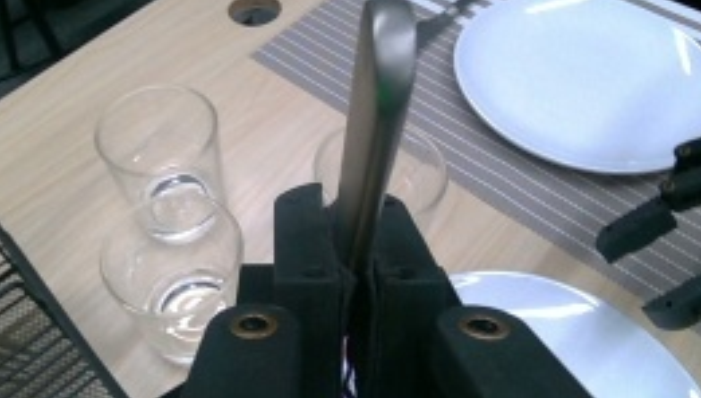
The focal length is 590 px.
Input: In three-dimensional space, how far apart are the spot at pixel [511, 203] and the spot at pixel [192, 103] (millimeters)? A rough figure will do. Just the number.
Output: 230
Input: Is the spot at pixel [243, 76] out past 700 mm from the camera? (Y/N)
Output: N.
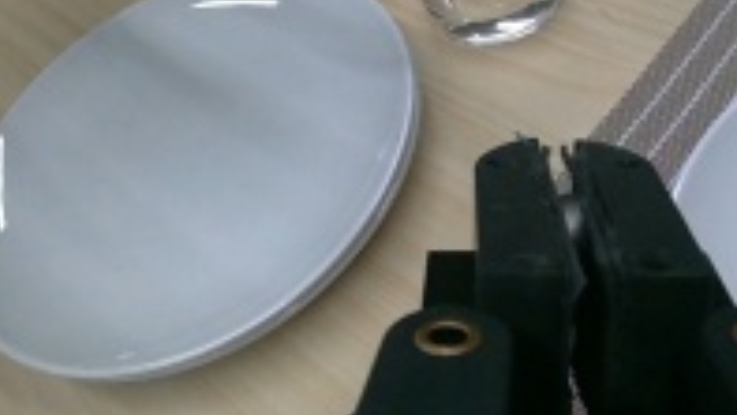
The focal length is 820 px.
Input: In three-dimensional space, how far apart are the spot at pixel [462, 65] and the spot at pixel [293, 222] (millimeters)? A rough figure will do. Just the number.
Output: 98
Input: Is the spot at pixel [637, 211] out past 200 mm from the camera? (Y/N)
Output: N.
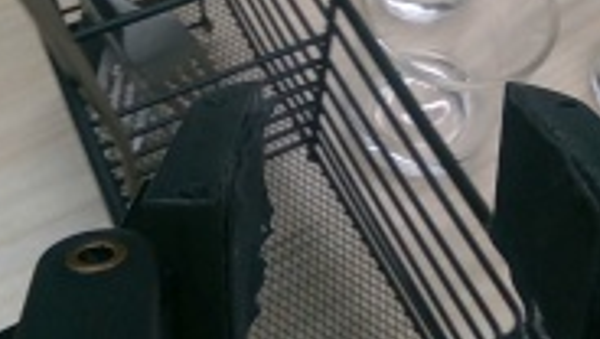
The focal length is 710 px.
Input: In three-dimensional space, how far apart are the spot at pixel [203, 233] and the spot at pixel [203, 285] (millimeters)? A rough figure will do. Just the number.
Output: 6
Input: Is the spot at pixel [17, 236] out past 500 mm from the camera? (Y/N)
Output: N.
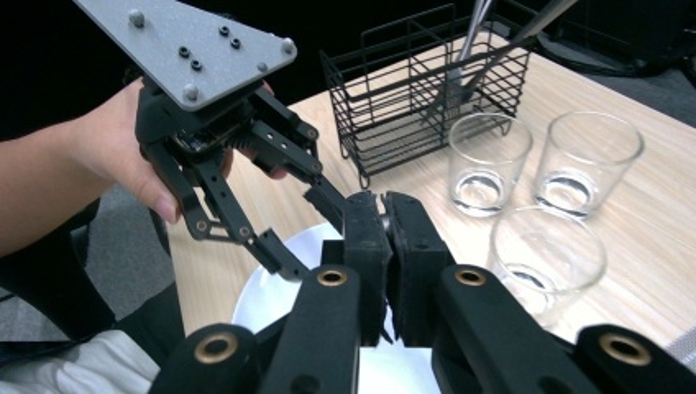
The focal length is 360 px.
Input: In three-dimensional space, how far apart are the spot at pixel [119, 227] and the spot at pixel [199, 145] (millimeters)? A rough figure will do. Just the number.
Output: 1370
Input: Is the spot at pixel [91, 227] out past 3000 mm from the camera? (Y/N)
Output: N.
